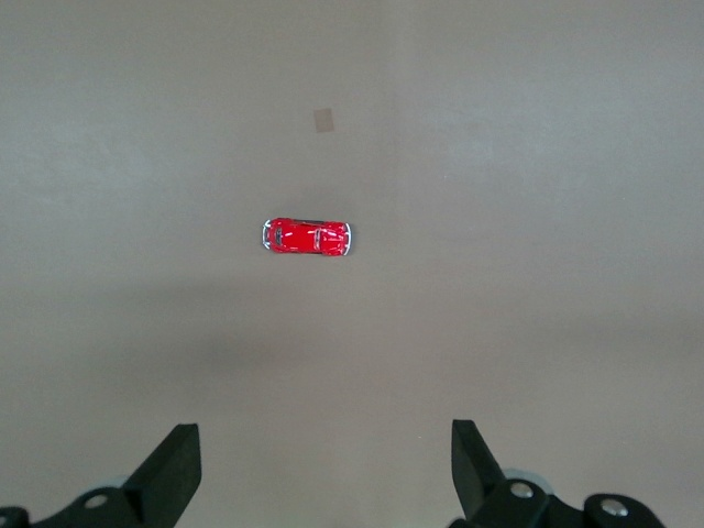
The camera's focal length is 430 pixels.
camera-to-red beetle toy distance - 557 mm
the surface at (402, 28) / the surface at (98, 454) distance - 745 mm
the surface at (667, 343) distance from lens - 606 mm
